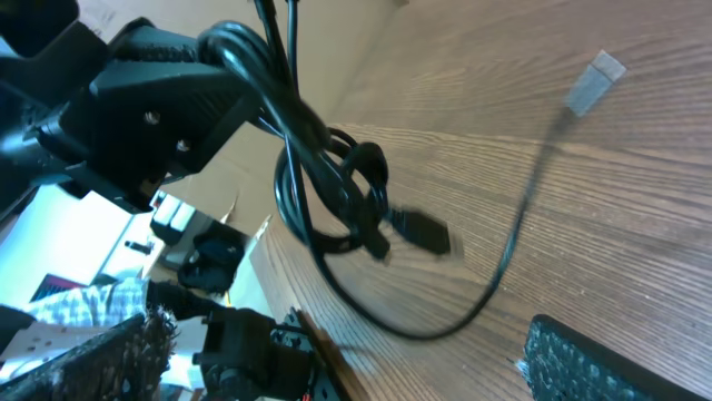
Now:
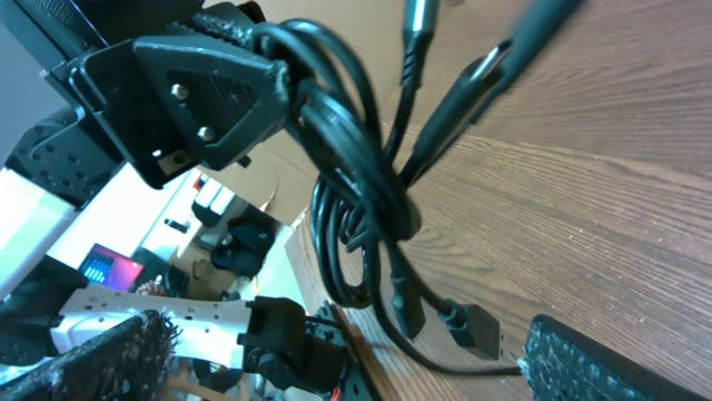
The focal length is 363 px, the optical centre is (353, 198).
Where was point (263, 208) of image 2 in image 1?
[223, 220]
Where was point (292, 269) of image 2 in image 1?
[257, 278]
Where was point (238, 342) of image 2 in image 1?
[194, 362]
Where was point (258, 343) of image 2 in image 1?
[216, 361]
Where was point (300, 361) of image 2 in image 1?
[265, 373]
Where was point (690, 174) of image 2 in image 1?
[614, 151]
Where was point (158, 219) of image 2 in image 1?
[118, 243]
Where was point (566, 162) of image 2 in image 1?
[509, 148]
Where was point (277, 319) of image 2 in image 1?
[236, 332]
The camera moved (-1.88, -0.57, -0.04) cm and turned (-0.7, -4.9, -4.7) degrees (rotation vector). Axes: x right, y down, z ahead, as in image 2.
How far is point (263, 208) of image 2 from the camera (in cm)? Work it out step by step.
Same point in image 1: (223, 220)
Lens distortion: small
With the camera's turn undone = (223, 220) rotated by (0.7, 4.9, 4.7) degrees = (256, 206)
Disparity in x = 256 − 263 = -7 px, too small to triangulate
Estimated depth ≈ 96.2 cm
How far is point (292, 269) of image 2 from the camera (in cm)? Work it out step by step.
Same point in image 1: (257, 278)
Lens distortion: small
With the camera's turn undone = (257, 278) rotated by (0.7, 4.9, 4.7) degrees = (284, 265)
Disparity in x = 284 − 292 = -8 px, too small to triangulate
Estimated depth ≈ 85.9 cm
